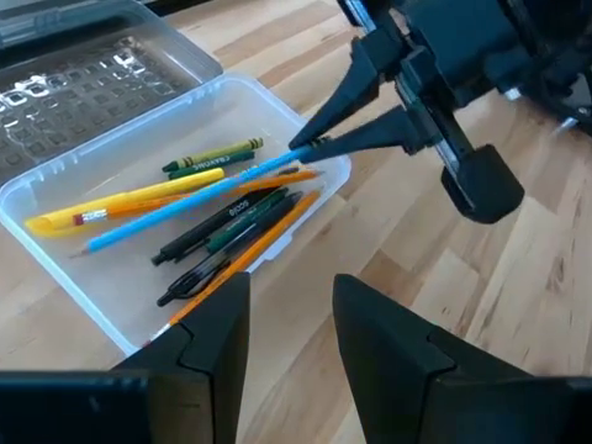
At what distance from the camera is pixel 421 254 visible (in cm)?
34.6

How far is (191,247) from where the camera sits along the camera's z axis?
0.892ft

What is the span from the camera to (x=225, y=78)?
0.379 meters

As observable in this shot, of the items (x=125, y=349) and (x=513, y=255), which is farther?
(x=513, y=255)

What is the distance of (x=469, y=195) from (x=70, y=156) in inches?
10.47

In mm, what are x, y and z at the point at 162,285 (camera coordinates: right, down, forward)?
(-87, 41, 253)

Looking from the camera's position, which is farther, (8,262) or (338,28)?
(338,28)

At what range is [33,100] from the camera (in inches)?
11.60

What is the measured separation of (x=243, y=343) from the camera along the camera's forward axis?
9.2 cm

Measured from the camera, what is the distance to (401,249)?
0.342 metres

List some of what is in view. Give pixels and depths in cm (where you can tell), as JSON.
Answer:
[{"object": "clear plastic box", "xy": [116, 323]}, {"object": "thin blue pencil", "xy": [190, 201], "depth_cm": 26.3}]

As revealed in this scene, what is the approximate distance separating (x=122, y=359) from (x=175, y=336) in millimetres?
182

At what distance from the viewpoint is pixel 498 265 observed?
1.213ft

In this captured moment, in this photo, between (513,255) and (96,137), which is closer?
(96,137)

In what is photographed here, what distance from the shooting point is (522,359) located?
12.53 inches

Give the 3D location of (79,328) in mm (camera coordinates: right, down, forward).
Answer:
(-127, 63, 222)

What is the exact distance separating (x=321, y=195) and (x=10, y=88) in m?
0.259

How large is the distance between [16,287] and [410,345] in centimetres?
24.2
